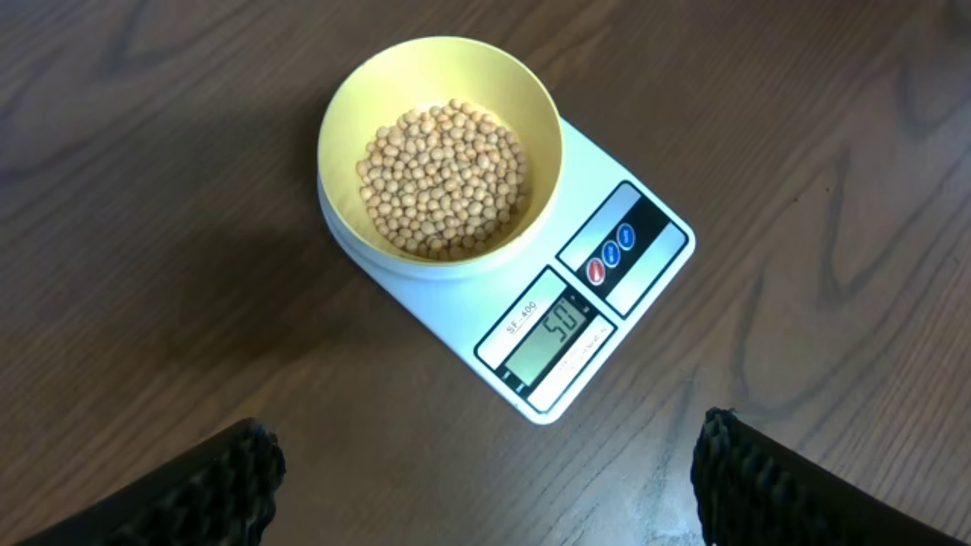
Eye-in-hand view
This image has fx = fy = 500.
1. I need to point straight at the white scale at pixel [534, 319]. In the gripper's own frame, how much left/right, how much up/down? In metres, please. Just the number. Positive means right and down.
(0.026, 0.077)
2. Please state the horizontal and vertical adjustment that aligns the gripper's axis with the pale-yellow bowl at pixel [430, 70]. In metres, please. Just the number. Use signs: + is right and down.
(-0.033, -0.054)
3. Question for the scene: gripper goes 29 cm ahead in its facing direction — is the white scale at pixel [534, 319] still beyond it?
No.
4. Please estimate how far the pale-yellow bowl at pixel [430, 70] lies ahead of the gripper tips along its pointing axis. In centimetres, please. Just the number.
21.8
